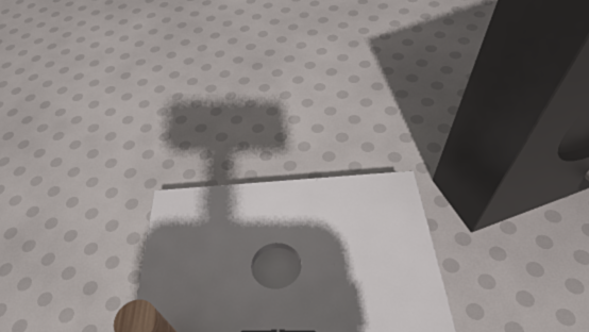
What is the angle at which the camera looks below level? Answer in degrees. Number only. 51
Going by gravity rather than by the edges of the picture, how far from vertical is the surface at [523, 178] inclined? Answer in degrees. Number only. 0
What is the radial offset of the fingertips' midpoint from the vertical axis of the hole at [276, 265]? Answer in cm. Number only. 5
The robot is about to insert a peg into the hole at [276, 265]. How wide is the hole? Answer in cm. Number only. 2
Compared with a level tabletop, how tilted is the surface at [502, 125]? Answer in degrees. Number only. 90
